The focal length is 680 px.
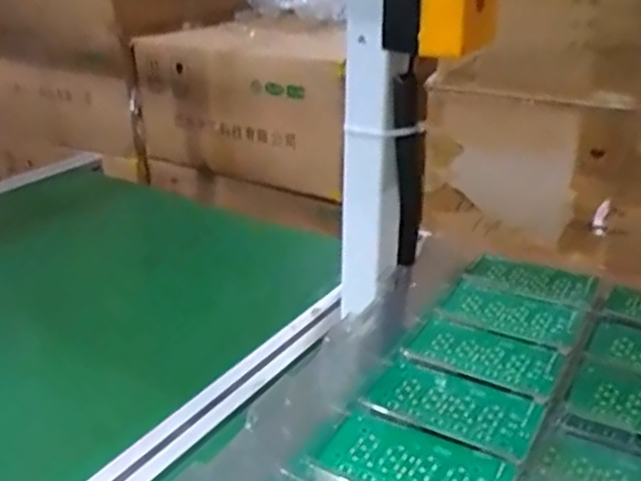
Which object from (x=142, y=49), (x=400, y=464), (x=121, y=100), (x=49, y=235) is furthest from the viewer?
(x=121, y=100)

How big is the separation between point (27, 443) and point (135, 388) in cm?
17.2

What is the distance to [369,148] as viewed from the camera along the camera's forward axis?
1.909 feet

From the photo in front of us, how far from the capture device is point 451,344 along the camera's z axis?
532 millimetres

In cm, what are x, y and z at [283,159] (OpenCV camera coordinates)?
(-7.1, -15.3, 128.0)

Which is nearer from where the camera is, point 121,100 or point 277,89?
point 277,89

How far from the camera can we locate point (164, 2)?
57.36 inches

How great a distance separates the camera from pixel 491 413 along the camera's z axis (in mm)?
458

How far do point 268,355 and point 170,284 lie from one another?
1.388 ft

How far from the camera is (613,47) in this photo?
0.919m

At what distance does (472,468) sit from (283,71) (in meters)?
0.915

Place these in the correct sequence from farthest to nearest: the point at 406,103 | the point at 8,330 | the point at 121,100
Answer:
the point at 121,100 > the point at 8,330 > the point at 406,103

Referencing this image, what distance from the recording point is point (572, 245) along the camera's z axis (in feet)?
3.543

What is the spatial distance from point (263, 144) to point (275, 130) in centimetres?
5.1

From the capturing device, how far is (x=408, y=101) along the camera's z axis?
0.559 meters

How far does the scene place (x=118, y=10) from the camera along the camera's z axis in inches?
51.93

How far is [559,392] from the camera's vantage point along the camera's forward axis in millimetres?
485

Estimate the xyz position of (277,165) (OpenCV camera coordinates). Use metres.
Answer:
(-0.083, -0.146, 1.303)

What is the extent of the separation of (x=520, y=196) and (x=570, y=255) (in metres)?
0.121

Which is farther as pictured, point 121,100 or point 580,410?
point 121,100

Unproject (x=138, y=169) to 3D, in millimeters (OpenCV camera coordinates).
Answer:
(-410, -162, 1498)

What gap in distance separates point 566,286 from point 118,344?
0.662 meters

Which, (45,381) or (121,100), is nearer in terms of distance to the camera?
(45,381)
